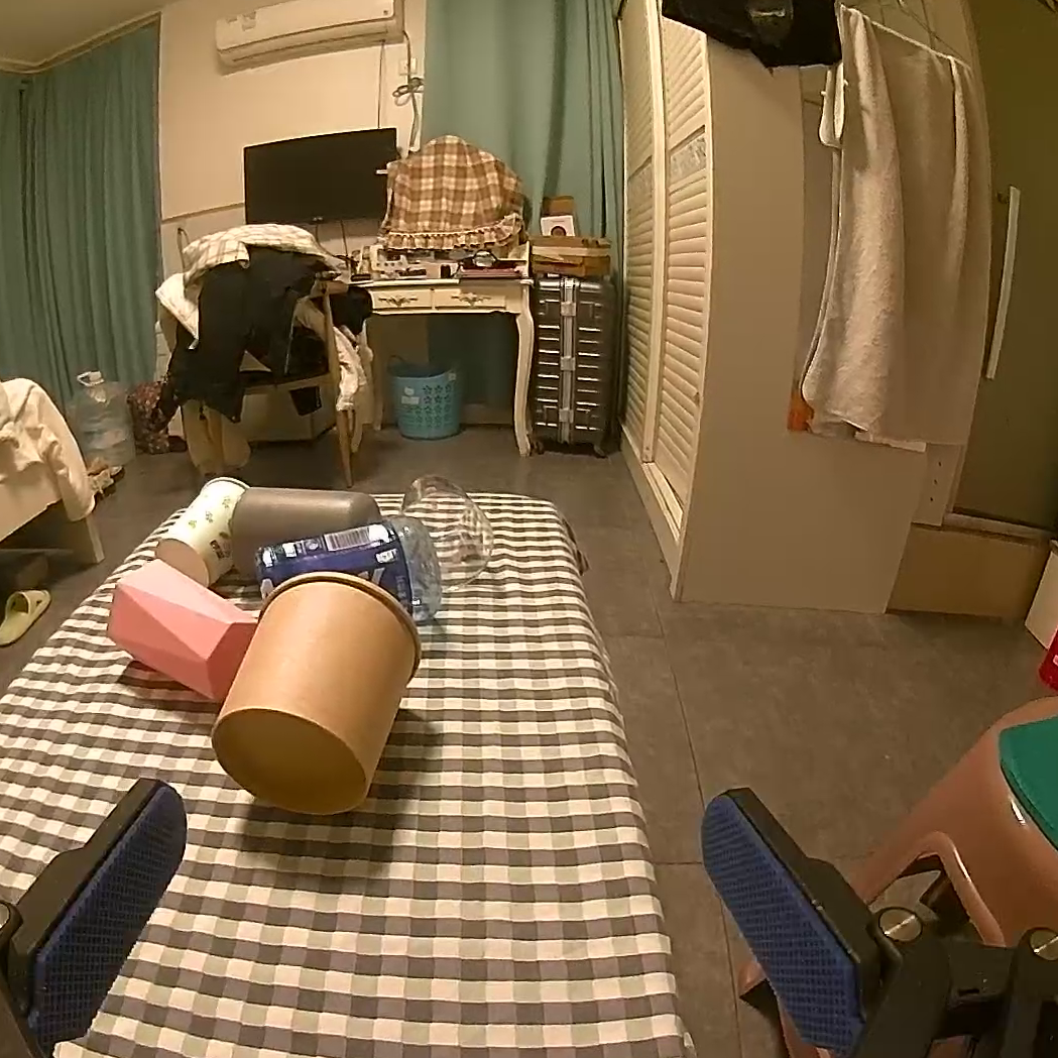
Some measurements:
**Numbering the items starting from the image's right edge, which gets number 1, the blue bottle near (393,552) or the white cup near (197,547)?**
the blue bottle

**Wedging a spacer between the blue bottle near (393,552) and the white cup near (197,547), should it be placed just left or right of the blue bottle near (393,552) in the image?**
left

**A helper must lay a rope straight from the camera to one object. Which requires the longest rope, the white cup near (197,547) or the brown cup near (332,661)?**
the white cup

